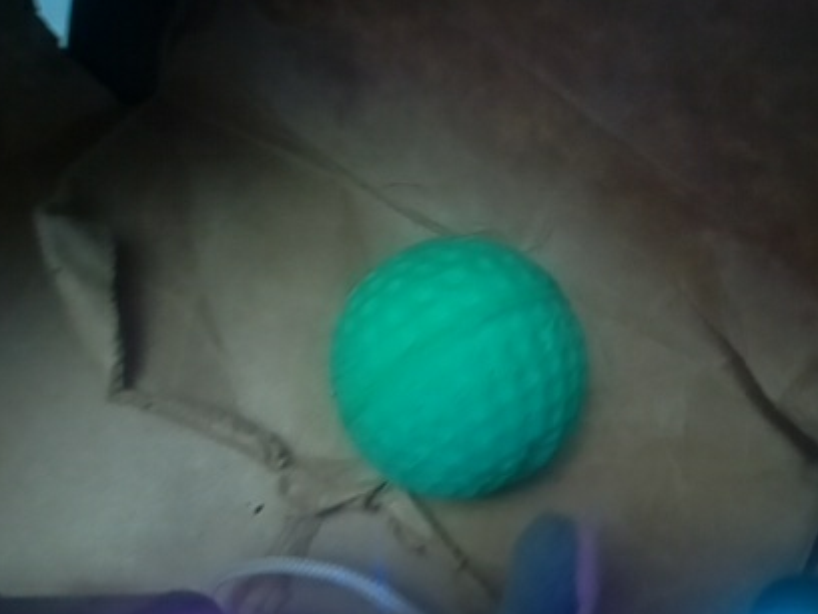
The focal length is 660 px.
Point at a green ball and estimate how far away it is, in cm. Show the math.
Pixel: (460, 368)
Endpoints: (401, 254), (515, 482)
Apparent size = sqrt((515 - 401)^2 + (482 - 254)^2) = 255 px
Real size: about 3.8 cm
Distance = focal length * real size / apparent size = 660 * 3.8 / 255 = 9.8 cm
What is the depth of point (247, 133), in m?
0.12
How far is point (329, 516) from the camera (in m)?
0.12
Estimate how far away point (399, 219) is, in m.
0.13
